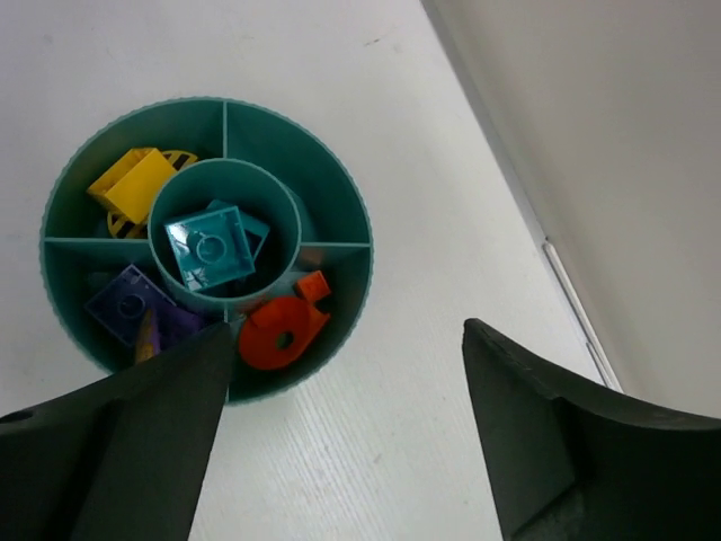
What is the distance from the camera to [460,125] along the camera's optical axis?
388mm

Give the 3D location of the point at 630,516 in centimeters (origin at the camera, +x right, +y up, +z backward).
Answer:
(3.7, -3.4, -6.1)

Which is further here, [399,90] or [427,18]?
[427,18]

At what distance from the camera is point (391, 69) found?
374 millimetres

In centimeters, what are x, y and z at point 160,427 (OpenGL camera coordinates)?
(-4.5, -3.4, -9.8)

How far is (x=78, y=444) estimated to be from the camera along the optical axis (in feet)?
0.230

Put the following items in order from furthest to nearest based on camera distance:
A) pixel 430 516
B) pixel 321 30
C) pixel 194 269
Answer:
1. pixel 321 30
2. pixel 430 516
3. pixel 194 269

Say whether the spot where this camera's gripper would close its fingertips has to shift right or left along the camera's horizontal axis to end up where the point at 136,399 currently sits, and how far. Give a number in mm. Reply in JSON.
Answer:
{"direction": "left", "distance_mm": 39}

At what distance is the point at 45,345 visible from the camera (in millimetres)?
254

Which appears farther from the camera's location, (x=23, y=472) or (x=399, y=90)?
(x=399, y=90)

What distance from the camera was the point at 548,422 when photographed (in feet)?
0.270

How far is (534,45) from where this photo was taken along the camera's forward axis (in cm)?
35.5

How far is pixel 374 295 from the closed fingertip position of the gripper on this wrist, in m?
0.182

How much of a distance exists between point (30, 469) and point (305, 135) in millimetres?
201

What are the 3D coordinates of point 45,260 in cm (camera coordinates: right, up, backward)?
(-13.0, 0.5, -18.0)

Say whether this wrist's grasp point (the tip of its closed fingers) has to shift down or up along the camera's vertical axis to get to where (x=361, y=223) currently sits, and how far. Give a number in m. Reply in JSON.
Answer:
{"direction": "up", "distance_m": 0.046}

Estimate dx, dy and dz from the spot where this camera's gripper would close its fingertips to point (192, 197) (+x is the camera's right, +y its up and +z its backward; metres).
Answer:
(-0.074, 0.055, -0.058)

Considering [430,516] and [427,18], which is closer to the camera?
[430,516]

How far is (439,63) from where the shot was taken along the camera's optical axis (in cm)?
39.3

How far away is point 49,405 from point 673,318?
396 mm

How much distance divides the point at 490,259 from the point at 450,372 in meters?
0.101

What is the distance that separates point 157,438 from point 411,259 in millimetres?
269

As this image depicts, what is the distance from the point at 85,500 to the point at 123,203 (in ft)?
0.516

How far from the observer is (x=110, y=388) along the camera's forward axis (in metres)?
0.090

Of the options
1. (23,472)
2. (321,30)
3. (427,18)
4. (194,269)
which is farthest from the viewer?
(427,18)

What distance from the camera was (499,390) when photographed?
0.365ft

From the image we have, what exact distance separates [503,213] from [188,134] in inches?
10.35
